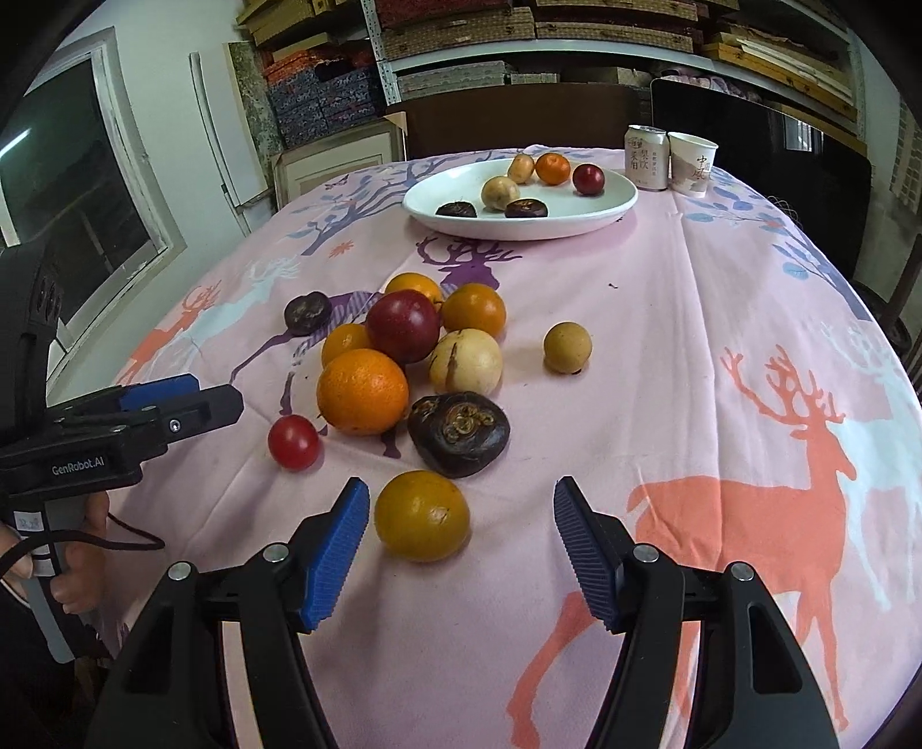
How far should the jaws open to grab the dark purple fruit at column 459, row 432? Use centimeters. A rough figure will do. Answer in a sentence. Side to side, the width of the dark purple fruit at column 459, row 432 is about 4 cm.
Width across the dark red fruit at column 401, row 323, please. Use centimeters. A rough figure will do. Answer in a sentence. The dark red fruit at column 401, row 323 is approximately 4 cm in width.
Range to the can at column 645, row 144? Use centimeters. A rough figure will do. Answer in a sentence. The range from the camera to the can at column 645, row 144 is 33 cm.
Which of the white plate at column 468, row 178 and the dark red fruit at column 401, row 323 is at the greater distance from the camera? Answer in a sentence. Depth comparison of the white plate at column 468, row 178 and the dark red fruit at column 401, row 323: the farther is the white plate.
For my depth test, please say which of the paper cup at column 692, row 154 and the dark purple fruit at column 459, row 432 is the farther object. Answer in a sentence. Of the pair the paper cup at column 692, row 154 and the dark purple fruit at column 459, row 432, the one farther out is the paper cup.
